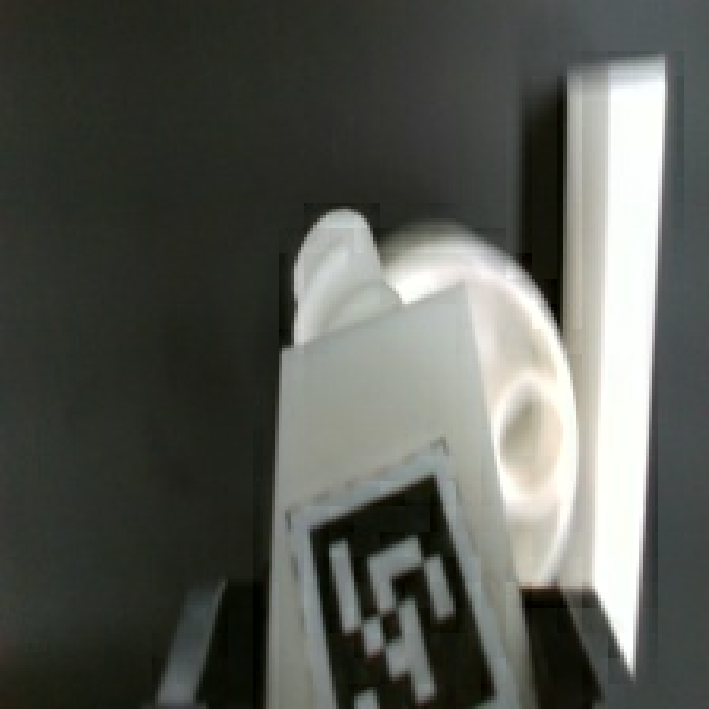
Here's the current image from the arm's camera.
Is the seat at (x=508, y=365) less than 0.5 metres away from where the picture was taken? yes
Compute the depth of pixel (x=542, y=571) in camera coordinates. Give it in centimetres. 19.9 centimetres
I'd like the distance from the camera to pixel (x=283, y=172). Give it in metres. 0.194 metres
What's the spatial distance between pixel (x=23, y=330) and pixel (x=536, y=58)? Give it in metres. 0.208 metres
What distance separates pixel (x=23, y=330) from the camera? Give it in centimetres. 19.3 centimetres
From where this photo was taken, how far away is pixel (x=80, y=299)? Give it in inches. 7.6 inches
